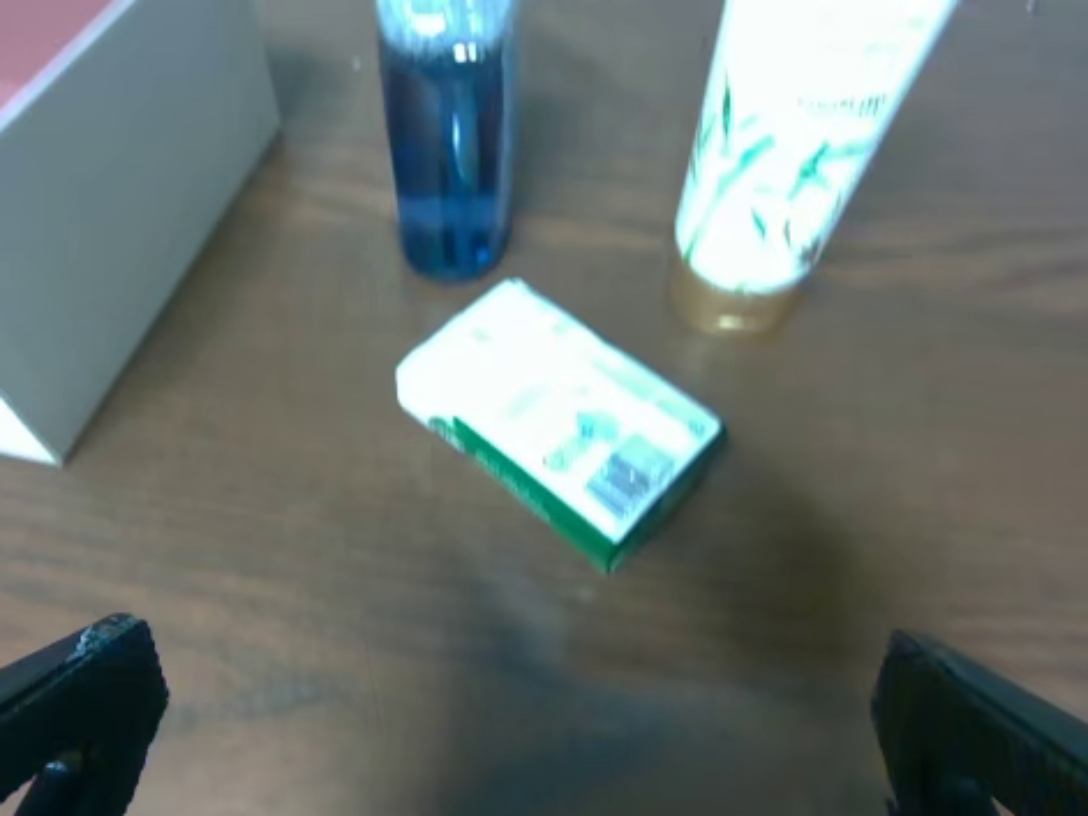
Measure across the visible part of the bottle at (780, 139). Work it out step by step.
Physical size ≈ 5.1 cm
Endpoints: (704, 98), (857, 181)
Apparent size = √((857 − 704)² + (181 − 98)²) = 174 px
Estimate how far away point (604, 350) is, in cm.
23.8
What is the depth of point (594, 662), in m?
0.206
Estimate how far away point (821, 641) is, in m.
0.212
